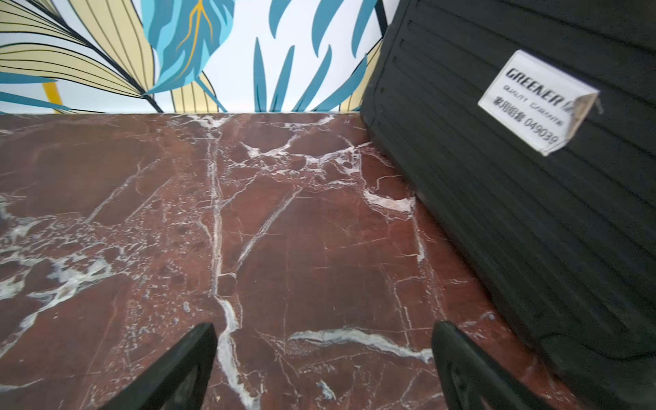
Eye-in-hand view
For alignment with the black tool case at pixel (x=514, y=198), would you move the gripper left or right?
right
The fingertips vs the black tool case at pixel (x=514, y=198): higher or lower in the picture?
lower
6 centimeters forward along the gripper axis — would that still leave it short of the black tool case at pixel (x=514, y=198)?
yes
